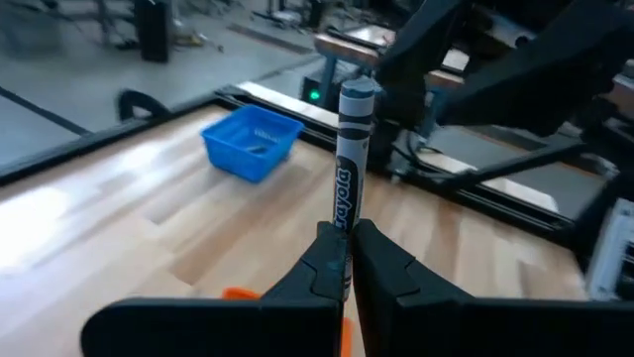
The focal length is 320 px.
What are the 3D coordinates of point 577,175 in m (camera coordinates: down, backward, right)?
(-0.058, -2.993, 2.433)

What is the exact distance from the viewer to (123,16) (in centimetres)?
343.6

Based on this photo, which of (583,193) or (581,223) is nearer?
(581,223)

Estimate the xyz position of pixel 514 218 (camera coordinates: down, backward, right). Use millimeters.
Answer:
(64, -547, 336)

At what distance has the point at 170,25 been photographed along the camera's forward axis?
309.8 cm

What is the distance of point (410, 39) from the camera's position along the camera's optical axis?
0.133 metres

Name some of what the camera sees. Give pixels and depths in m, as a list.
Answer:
- grey crayon (351,159): 0.088 m

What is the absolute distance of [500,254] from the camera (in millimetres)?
483

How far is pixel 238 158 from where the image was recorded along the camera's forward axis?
0.478 meters

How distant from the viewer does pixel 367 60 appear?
152.4 centimetres

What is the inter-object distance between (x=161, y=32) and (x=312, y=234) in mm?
3382

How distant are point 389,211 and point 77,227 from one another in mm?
417

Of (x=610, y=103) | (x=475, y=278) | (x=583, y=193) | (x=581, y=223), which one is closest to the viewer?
(x=610, y=103)

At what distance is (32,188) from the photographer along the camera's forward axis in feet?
1.295

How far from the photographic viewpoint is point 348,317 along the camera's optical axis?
342 millimetres

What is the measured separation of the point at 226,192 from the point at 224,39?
445.7cm

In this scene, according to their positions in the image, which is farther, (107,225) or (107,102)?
(107,102)

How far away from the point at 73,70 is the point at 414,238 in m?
3.207
